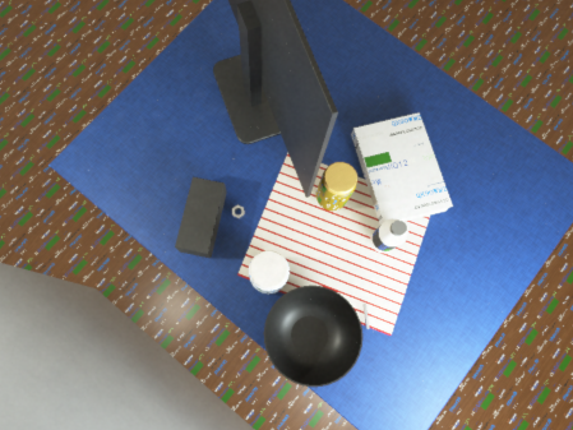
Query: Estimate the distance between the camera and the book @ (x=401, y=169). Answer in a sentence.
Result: The range from the camera to the book @ (x=401, y=169) is 100.9 centimeters.
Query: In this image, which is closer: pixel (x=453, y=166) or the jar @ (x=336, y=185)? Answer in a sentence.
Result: Comparing pixel (x=453, y=166) and the jar @ (x=336, y=185), the smaller distance from the camera belongs to the jar @ (x=336, y=185).
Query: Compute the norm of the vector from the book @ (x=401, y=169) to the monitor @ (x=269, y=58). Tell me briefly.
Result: Straight-line distance, the book @ (x=401, y=169) to the monitor @ (x=269, y=58): 38.1 centimeters.
